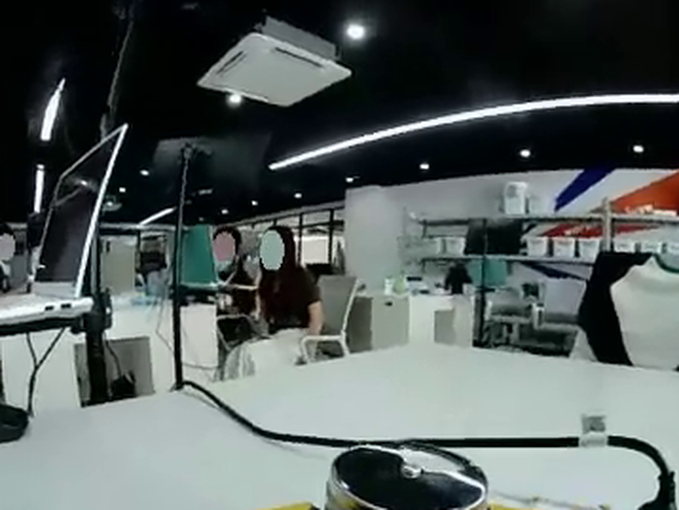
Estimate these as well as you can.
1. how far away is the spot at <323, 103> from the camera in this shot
Around 4268mm.
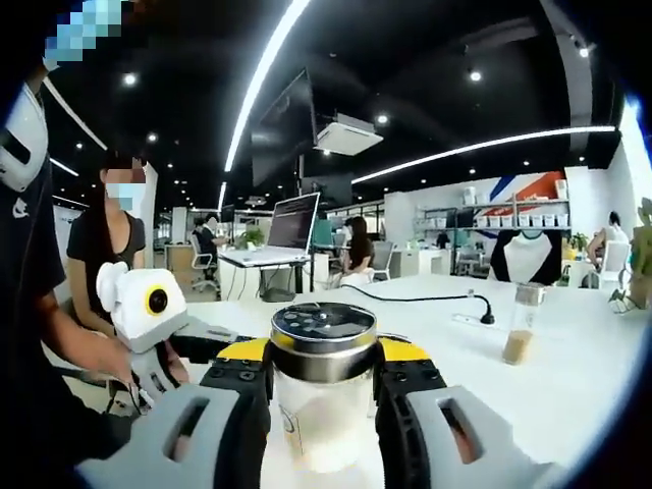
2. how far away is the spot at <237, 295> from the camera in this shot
Around 1984mm.
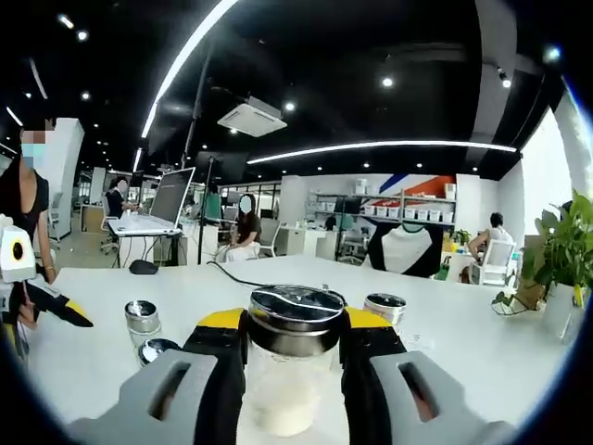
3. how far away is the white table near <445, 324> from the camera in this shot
Around 310mm.
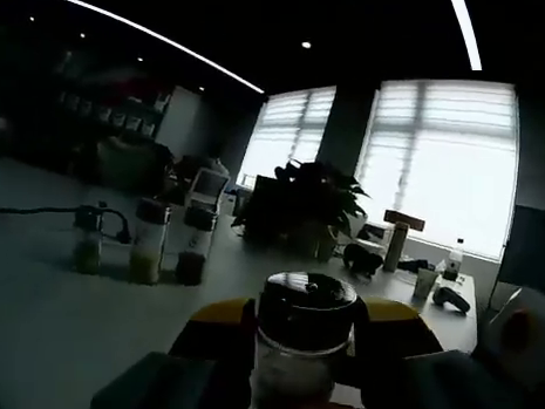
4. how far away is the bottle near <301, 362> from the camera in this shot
Around 89mm.
